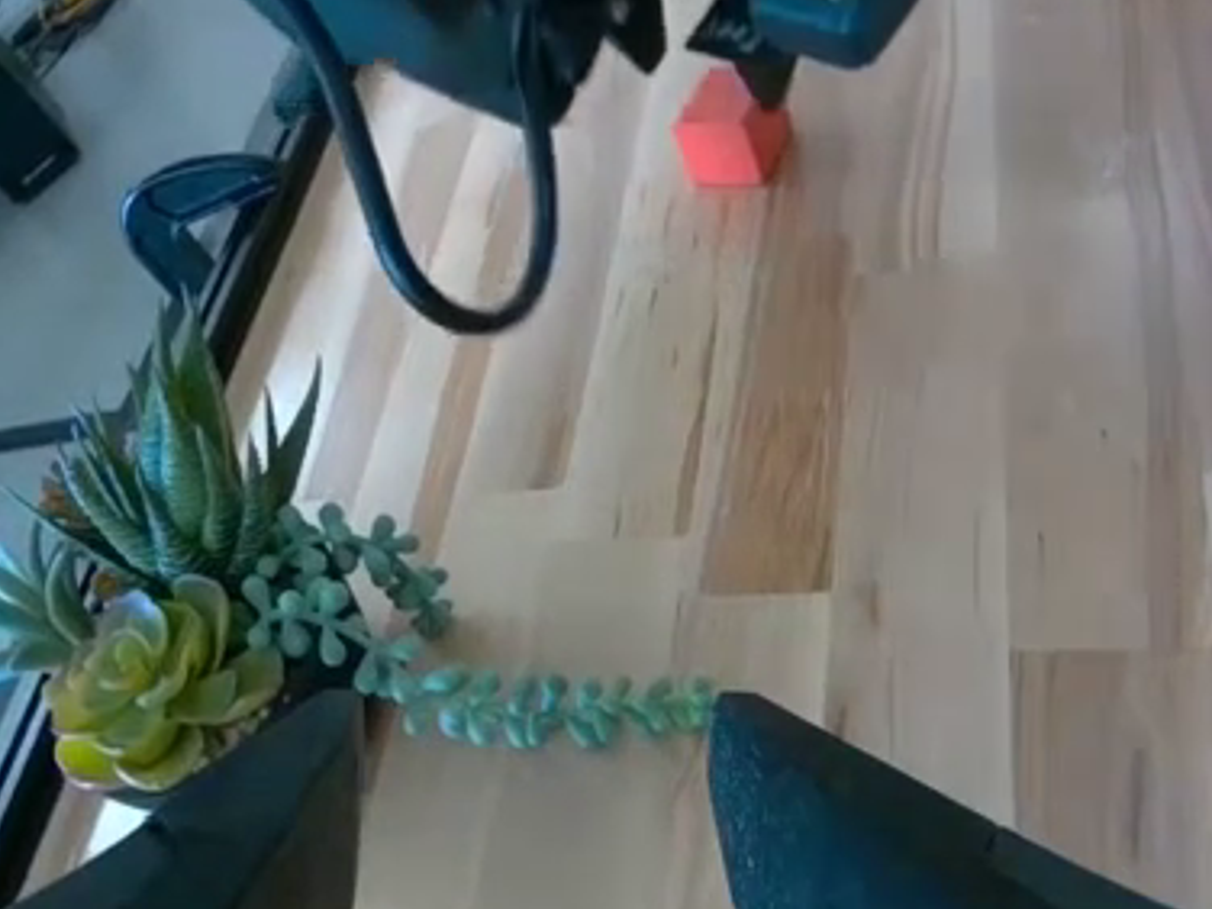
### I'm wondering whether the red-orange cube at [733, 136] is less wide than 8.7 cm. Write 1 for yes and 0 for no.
1

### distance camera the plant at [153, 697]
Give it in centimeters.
28 cm.

